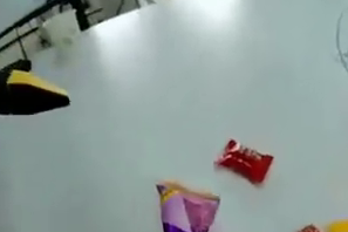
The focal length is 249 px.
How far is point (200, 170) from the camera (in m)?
0.22
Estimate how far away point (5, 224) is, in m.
0.20
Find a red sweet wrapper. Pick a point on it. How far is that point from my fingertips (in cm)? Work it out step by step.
Where the fingertips would meet: at (206, 230), depth ≈ 12.8 cm
Red sweet wrapper: at (244, 160), depth ≈ 20.8 cm
Forward = object depth − fingertip depth = 20.8 − 12.8 = 8.0 cm
Right of the fingertips ≈ 3.9 cm
Down from the fingertips ≈ -2.8 cm
Total distance = √(forward² + right² + down²) = √(8.0² + 3.9² + (-2.8)²) = 9.3 cm
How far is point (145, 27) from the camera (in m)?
0.48
